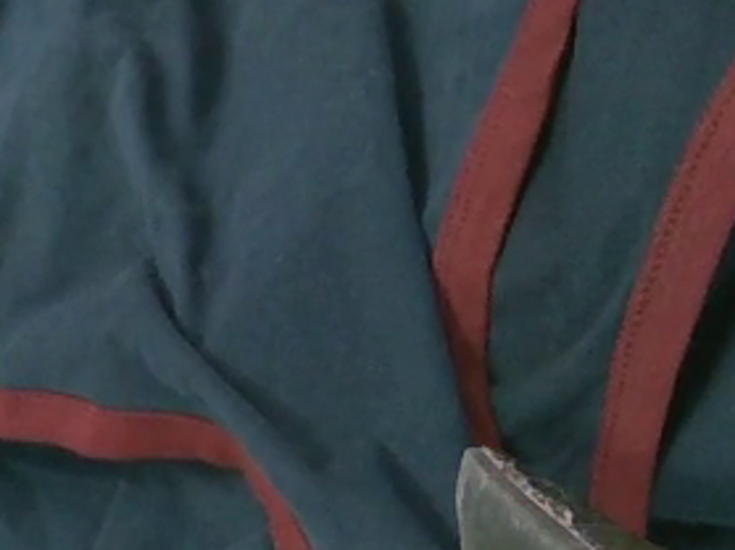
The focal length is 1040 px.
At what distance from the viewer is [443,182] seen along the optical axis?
29.2 centimetres

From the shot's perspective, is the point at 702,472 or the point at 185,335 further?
the point at 185,335

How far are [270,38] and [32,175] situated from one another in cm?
9.0

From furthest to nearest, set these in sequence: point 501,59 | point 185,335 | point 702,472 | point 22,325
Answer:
point 22,325 > point 185,335 > point 501,59 > point 702,472

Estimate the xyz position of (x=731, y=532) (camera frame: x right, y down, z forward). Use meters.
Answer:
(0.094, 0.068, 0.281)

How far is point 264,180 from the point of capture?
0.312 meters

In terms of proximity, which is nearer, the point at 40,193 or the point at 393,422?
the point at 393,422

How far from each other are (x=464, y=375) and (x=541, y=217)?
0.046 meters

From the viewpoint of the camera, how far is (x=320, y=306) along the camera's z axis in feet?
0.958

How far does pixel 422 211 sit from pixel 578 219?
0.155 ft

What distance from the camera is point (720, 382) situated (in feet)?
0.834

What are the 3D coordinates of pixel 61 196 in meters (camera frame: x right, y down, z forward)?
(-0.100, -0.026, 0.332)

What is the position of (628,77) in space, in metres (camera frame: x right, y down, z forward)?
(0.060, -0.046, 0.255)

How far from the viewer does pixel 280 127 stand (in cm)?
31.7

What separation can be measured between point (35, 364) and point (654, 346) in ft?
0.614

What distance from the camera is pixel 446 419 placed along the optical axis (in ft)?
0.897

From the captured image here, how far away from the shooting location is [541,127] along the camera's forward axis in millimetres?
276

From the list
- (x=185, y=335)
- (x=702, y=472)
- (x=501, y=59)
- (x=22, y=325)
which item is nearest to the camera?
(x=702, y=472)

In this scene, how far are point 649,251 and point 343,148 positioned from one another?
3.76 inches

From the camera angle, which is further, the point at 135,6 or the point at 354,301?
the point at 135,6

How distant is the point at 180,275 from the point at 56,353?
5.0cm

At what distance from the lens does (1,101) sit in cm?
34.7

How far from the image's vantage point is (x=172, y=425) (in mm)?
302
